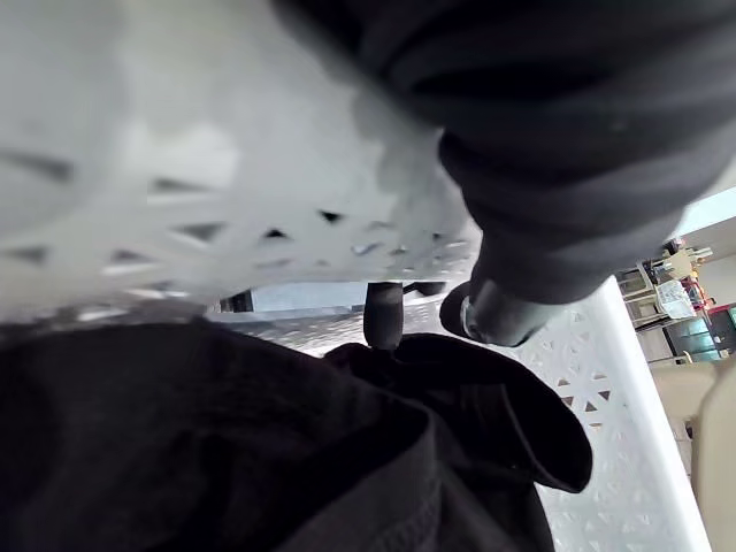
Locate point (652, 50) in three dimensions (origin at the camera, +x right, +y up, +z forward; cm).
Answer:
(2.9, 2.5, 3.7)

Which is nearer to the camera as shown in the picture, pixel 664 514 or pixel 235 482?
pixel 235 482

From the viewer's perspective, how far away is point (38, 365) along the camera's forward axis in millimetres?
61

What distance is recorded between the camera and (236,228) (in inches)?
2.60

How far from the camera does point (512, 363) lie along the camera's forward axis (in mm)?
145

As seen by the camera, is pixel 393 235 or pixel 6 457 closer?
pixel 6 457

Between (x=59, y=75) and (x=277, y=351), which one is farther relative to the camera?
(x=277, y=351)

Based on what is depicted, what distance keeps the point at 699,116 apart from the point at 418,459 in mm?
79

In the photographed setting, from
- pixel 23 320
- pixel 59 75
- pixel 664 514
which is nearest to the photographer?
pixel 59 75

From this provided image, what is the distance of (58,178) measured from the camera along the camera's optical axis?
0.149ft

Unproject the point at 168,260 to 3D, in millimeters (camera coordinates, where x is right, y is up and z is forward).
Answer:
(-40, 5, 67)

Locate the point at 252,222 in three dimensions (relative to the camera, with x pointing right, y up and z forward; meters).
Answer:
(-0.024, 0.012, 0.066)

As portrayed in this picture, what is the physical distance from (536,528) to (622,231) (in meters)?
0.12

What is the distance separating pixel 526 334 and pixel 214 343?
79 mm

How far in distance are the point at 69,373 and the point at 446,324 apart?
109 millimetres

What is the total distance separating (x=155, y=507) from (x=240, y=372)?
0.03 metres

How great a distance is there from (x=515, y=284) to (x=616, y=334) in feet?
0.38

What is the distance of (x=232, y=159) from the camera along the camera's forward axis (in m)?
0.05

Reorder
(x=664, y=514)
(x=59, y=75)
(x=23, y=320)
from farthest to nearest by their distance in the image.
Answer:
(x=664, y=514) → (x=23, y=320) → (x=59, y=75)

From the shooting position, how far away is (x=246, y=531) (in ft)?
0.21

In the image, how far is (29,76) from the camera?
36 mm

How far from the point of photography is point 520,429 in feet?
0.44

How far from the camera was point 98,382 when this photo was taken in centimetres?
6.6
